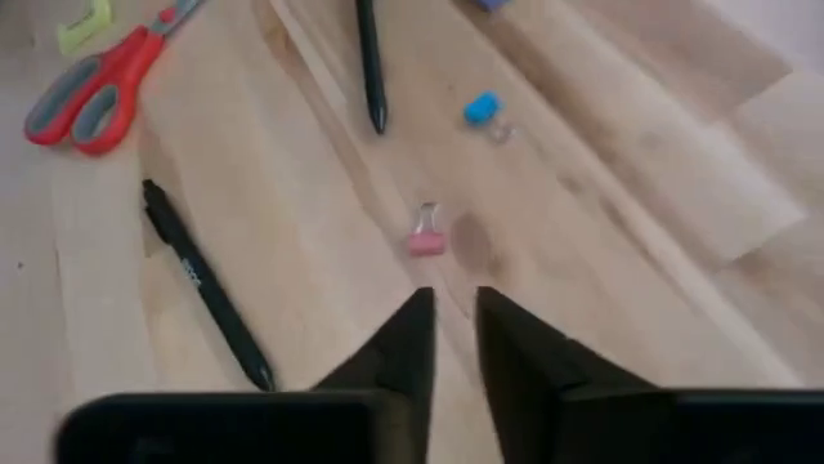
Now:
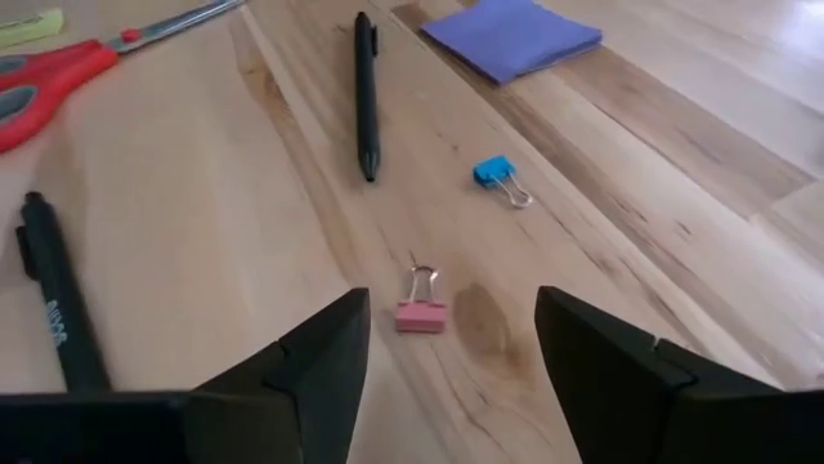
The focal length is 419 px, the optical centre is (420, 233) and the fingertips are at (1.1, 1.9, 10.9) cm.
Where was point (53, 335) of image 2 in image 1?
[192, 280]
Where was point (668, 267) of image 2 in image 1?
[628, 179]
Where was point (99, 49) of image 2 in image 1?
[148, 35]
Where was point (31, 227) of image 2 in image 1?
[154, 207]
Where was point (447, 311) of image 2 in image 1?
[446, 237]
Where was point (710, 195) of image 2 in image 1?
[680, 104]
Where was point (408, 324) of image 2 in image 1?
[418, 250]
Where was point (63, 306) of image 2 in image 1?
[193, 262]
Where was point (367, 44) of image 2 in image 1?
[368, 4]
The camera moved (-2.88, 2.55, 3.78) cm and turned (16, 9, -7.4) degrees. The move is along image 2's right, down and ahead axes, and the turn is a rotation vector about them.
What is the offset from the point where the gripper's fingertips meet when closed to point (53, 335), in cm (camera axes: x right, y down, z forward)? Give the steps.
Match in image 1: (192, 280)
Lens distortion: small
Corrected for the turn = (192, 280) rotated by (-16, -9, 7.4) degrees = (64, 377)
Shift in y = 377 - 335 = 42 px
Pixels from centre = 377 - 233 = 144 px
Depth = (focal length * move down - pixels from centre * move ahead) / shift = (419 * 2.55 - 144 * 3.78) / 42 = (1068.45 - 544.32) / 42 = 524.13 / 42 = 12.5 cm
Right of the camera: about -11.1 cm
Down from the camera: about 3.1 cm
Offset = (right, down, depth) - fingertips = (-11.1, 3.1, 12.5) - (1.1, 1.9, 10.9) = (-12.2, 1.2, 1.6) cm
Between the fingers? no
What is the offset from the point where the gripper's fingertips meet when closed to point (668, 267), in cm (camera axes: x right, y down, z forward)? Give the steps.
Match in image 1: (628, 179)
Lens distortion: small
Corrected for the turn = (628, 179) rotated by (-16, -9, 7.4) degrees = (550, 318)
Shift in x = 550 - 668 = -118 px
Pixels from centre = 550 - 420 = 130 px
Depth = (focal length * move right - pixels from centre * move ahead) / shift = (419 * (-2.88) - 130 * 3.78) / (-118) = (-1206.72 - 491.4) / (-118) = -1698.12 / (-118) = 14.4 cm
Right of the camera = (x - centre x) * depth / focal length = (668 - 420) * 14.4 / 419 = 8.5 cm
Down from the camera = (y - centre y) * depth / focal length = (267 - 233) * 14.4 / 419 = 1.2 cm
Offset = (right, down, depth) - fingertips = (8.5, 1.2, 14.4) - (1.1, 1.9, 10.9) = (7.4, -0.7, 3.5) cm
Between the fingers? no
